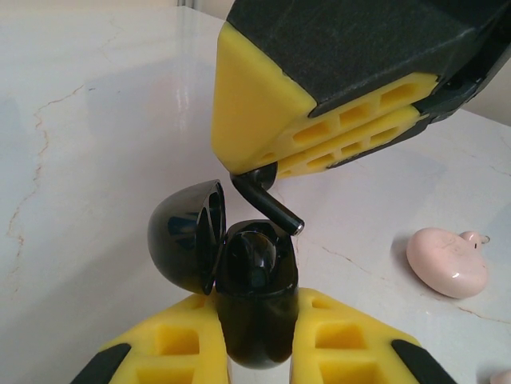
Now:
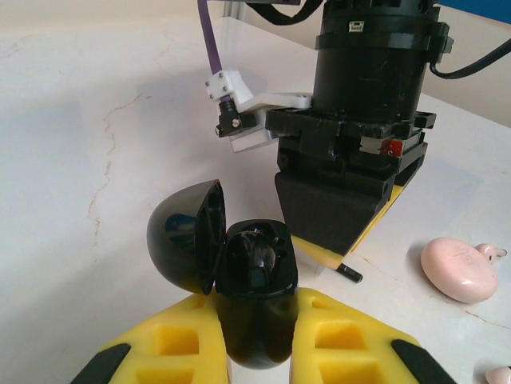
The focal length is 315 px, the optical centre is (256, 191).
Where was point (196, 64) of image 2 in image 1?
[150, 55]
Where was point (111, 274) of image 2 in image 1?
[37, 305]
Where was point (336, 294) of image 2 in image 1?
hidden
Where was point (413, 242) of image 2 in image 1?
[396, 235]
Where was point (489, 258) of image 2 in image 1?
[475, 246]
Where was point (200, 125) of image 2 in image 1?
[152, 118]
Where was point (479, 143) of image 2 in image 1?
[446, 128]
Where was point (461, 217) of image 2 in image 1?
[439, 204]
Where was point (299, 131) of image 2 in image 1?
moved
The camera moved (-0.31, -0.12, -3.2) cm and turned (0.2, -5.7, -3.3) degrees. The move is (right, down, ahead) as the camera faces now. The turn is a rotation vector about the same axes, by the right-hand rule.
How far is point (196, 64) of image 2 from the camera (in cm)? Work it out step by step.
In image 1: (150, 55)
Lens distortion: small
With the camera's turn undone = (150, 55) rotated by (-0.2, 5.7, 3.3) degrees = (192, 55)
Parallax in y = 55 - 64 = -9 px, too small to triangulate
Depth by eye ≈ 45.3 cm
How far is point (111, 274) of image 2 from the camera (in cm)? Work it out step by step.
In image 1: (37, 305)
Lens distortion: small
With the camera's turn undone = (37, 305) rotated by (-0.2, 5.7, 3.3) degrees = (75, 288)
Parallax in x = 75 - 111 = -36 px
Pixels from centre = 75 - 256 = -181 px
Depth = (focal length × move right - pixels from centre × move ahead) / parallax = (315 × (-0.31) - (-181) × (-3.2)) / (-36) = (-97.65 - 579.2) / (-36) = -676.85 / (-36) = 18.8 cm
